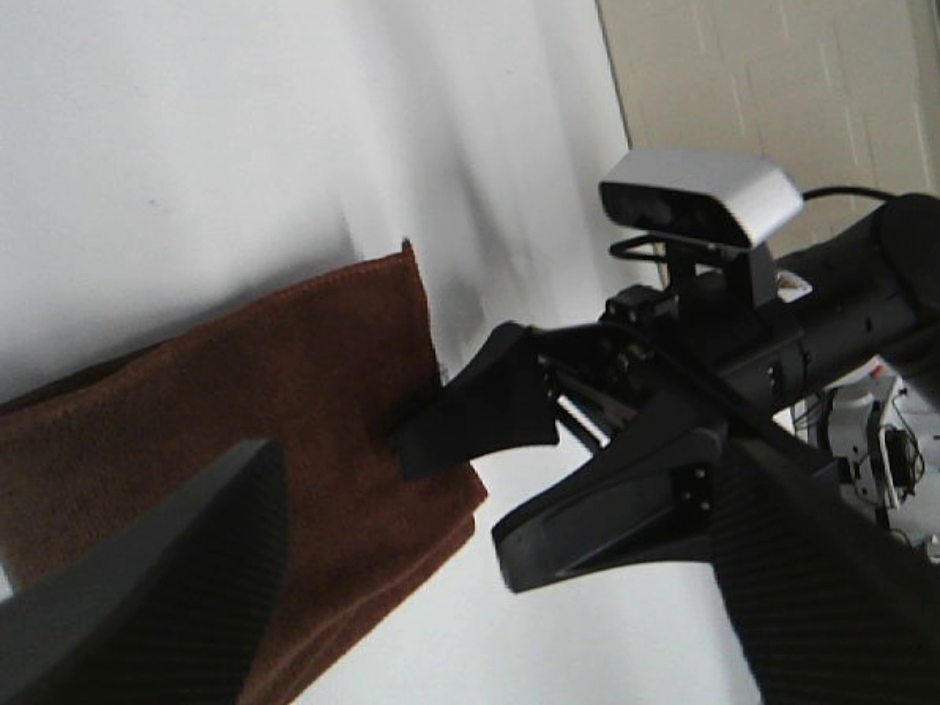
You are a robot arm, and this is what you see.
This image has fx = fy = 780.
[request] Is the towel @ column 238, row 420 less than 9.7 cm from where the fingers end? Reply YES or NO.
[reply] NO
